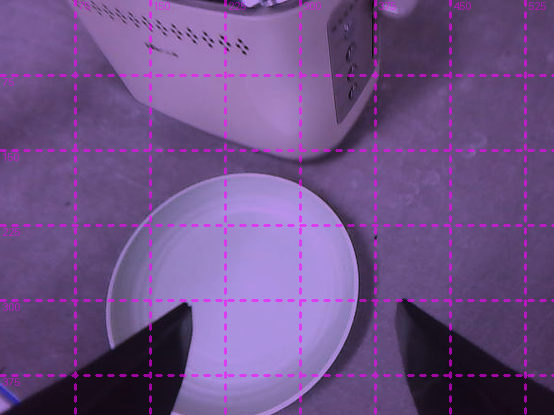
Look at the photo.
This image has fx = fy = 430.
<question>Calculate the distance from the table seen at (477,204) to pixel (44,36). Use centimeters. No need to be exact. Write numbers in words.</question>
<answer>Fifty-six centimetres.</answer>
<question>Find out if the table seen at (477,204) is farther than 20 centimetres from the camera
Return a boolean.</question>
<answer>True</answer>
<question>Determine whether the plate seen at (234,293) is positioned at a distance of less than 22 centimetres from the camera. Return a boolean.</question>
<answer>False</answer>
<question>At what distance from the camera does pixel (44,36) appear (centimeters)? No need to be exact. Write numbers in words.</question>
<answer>Fifty-seven centimetres.</answer>
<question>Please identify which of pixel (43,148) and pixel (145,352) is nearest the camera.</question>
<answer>Pixel (145,352).</answer>
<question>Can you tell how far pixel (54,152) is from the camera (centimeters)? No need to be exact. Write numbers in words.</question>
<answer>Forty-seven centimetres.</answer>
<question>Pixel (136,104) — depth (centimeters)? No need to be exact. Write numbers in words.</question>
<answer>Forty-eight centimetres.</answer>
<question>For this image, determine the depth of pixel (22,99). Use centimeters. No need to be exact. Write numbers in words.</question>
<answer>Fifty-two centimetres.</answer>
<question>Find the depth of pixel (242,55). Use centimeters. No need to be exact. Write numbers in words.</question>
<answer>Twenty-nine centimetres.</answer>
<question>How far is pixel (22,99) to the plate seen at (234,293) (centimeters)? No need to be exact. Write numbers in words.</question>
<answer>Thirty-seven centimetres.</answer>
